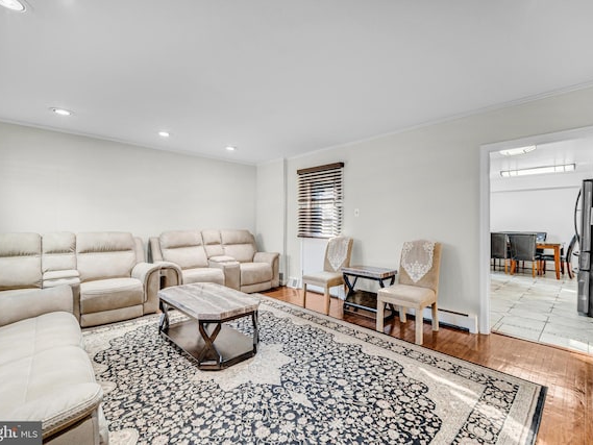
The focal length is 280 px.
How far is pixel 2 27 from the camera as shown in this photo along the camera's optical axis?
6.34ft

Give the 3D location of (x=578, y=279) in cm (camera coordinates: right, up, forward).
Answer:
(397, -80, 384)

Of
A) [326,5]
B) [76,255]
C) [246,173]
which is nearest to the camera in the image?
[326,5]

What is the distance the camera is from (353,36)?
6.40ft

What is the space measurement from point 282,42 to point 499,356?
131 inches

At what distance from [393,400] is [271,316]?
79.3 inches

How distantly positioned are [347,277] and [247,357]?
197cm

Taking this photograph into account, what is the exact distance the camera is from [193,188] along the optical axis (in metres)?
5.31

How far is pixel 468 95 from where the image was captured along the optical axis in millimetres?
2780

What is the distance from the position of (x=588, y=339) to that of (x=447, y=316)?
54.4 inches

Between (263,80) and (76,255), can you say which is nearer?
(263,80)

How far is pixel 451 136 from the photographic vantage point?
3.37m

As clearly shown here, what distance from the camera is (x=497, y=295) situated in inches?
191

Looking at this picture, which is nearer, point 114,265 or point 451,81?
point 451,81

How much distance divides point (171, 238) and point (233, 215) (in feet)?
4.80

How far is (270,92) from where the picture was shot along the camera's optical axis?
2.81 metres

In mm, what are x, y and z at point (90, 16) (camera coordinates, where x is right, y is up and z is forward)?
(-1302, 1304, 1804)

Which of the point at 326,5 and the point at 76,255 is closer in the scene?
the point at 326,5

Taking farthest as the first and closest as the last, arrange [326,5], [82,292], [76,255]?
[76,255]
[82,292]
[326,5]

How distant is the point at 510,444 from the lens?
1573 mm

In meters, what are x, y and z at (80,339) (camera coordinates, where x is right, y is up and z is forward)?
(-1.56, -0.84, 2.07)

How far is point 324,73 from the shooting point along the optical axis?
2.45 meters

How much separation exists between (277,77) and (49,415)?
8.55 ft
